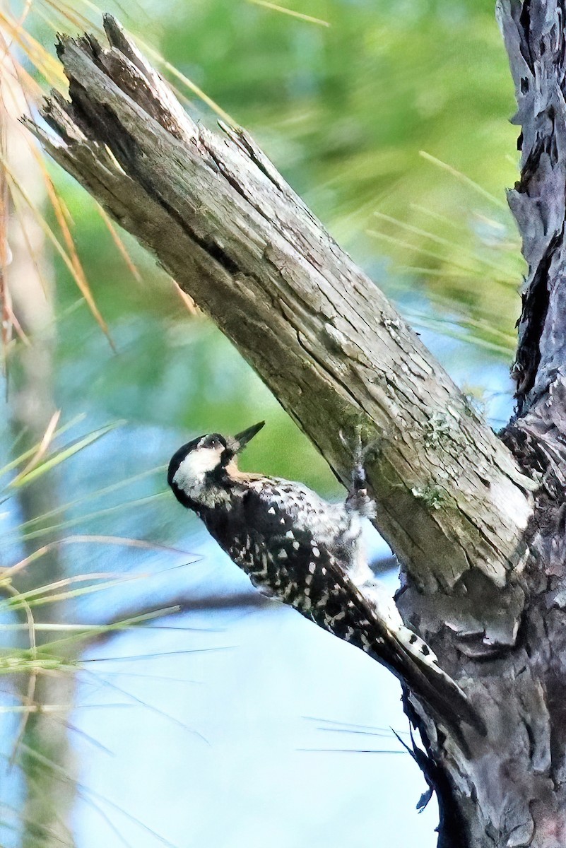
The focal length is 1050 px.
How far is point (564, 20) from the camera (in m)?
0.435
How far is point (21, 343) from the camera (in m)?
0.538
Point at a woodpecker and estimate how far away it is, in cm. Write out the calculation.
Pixel: (307, 559)
Edges: (187, 442), (477, 719)
Apparent size = sqrt((477 - 187)^2 + (719 - 442)^2) = 401 px
True size: about 18.0 cm
Depth = focal length * true size / apparent size = 1050 * 18.0 / 401 = 47.1 cm
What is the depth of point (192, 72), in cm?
52.2
